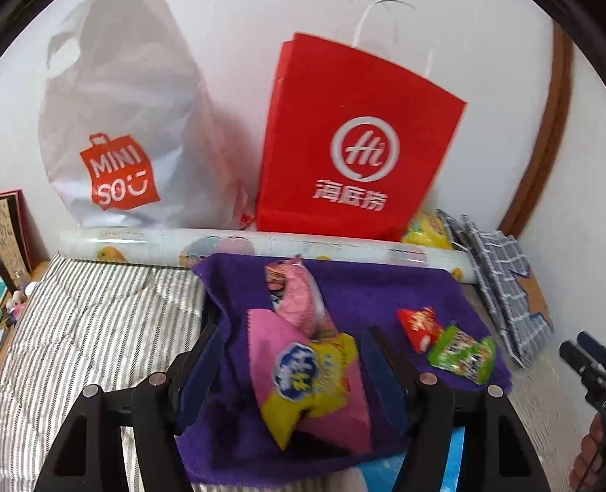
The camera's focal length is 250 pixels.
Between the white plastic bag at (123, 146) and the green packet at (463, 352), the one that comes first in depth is the white plastic bag.
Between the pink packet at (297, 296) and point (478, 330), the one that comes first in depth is the pink packet at (297, 296).
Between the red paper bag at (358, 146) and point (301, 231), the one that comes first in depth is the red paper bag at (358, 146).
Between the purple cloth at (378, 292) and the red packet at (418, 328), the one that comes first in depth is the red packet.
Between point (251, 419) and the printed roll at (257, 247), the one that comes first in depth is point (251, 419).
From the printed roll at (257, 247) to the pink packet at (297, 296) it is 0.083 meters.
